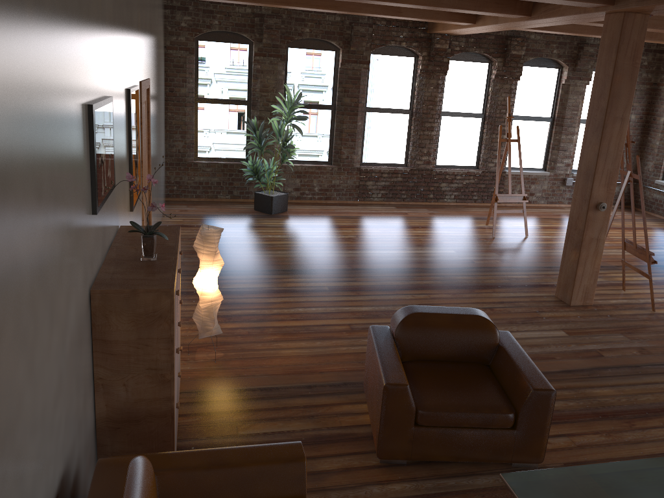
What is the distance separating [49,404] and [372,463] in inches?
84.0

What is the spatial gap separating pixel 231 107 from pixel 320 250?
11.6 feet

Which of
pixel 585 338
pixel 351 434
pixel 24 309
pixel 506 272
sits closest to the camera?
pixel 24 309

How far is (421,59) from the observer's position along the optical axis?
10.2 metres

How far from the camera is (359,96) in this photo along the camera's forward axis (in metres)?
10.1

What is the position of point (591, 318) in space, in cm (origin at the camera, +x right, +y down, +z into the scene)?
(274, 101, 605)

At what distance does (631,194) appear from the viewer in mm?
6337

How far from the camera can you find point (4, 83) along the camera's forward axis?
1.56 m

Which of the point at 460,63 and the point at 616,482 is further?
the point at 460,63

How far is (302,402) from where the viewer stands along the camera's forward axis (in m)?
4.17

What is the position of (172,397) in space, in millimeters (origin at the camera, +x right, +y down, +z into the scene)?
(-858, 938, 3082)

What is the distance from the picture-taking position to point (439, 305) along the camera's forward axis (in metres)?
6.13

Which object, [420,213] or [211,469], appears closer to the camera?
[211,469]

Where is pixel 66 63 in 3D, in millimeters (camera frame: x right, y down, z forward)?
(-1064, -635, 2301)

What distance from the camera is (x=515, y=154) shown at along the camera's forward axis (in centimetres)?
1126

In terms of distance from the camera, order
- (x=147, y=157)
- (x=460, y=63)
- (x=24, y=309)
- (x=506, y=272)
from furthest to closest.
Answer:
(x=460, y=63)
(x=506, y=272)
(x=147, y=157)
(x=24, y=309)

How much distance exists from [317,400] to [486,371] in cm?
123

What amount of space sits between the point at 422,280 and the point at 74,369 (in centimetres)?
486

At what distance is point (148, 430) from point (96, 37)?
210cm

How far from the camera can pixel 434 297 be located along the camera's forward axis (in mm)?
6316

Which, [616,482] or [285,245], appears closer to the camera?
[616,482]

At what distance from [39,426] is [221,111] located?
835 centimetres

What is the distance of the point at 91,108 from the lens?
2.76 m
